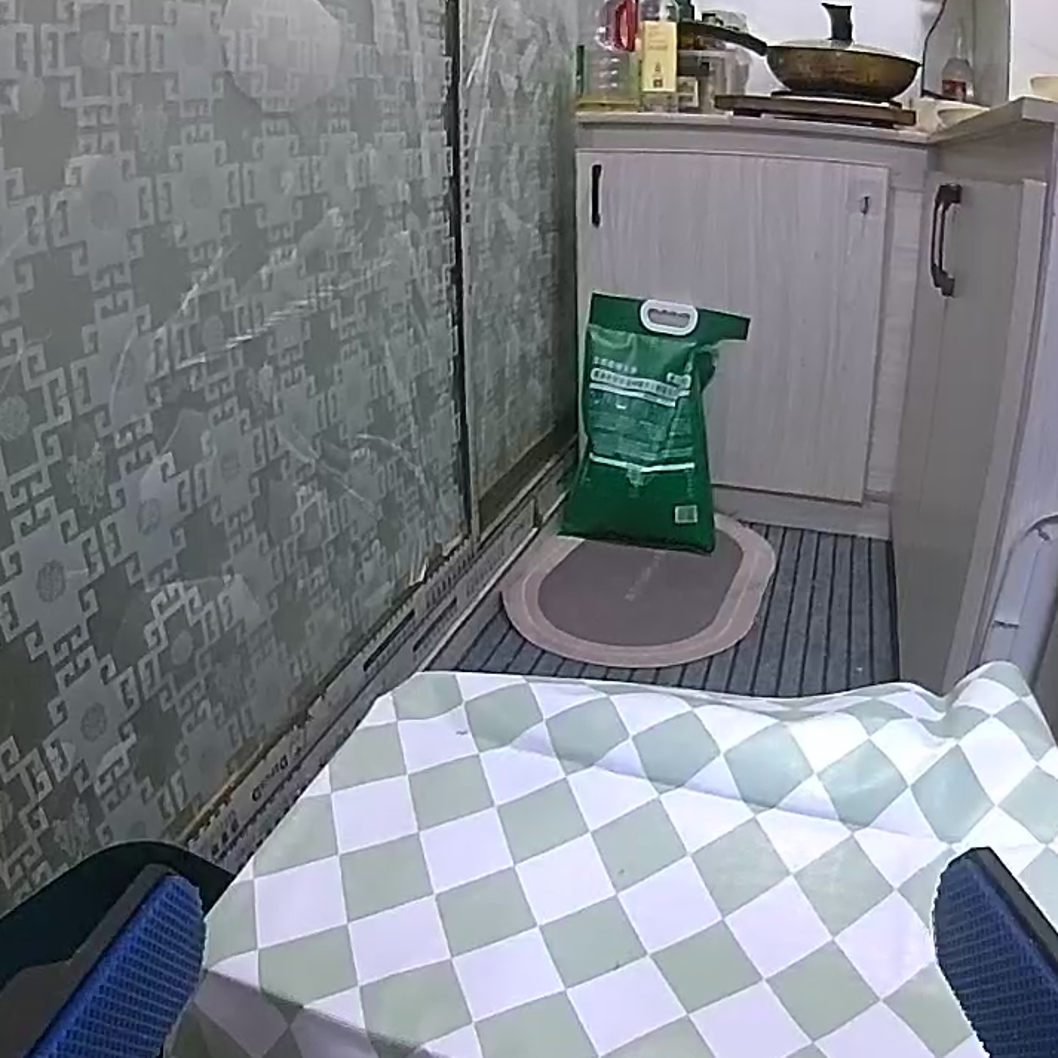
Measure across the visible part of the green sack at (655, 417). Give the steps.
Real span ≈ 41.7 cm
Endpoints: (639, 542), (670, 302)
Span in pixels = sqrt((670 - 639)^2 + (542 - 302)^2) = 242 px
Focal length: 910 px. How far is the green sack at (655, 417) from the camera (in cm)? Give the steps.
Distance from the camera = focal length * real span / span in pixels = 910 * 41.7 / 242 = 156.8 cm
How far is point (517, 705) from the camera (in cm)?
37.3
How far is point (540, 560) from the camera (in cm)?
149.2
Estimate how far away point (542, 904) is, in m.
0.29
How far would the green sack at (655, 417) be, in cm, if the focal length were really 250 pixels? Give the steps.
Distance from the camera = focal length * real span / span in pixels = 250 * 41.7 / 242 = 43.1 cm
